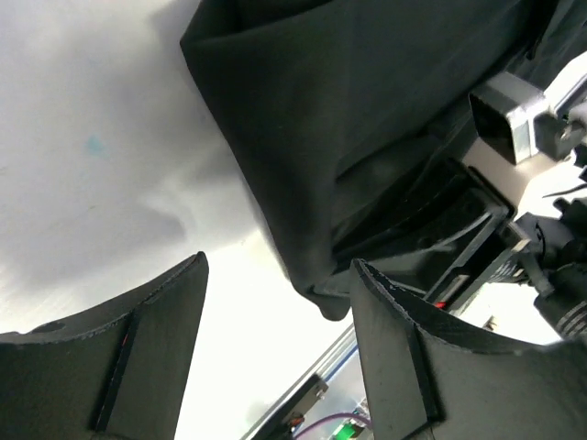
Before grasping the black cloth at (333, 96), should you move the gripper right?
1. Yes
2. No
1
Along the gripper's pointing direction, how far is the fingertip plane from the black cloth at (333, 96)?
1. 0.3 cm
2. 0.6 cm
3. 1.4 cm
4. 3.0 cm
4
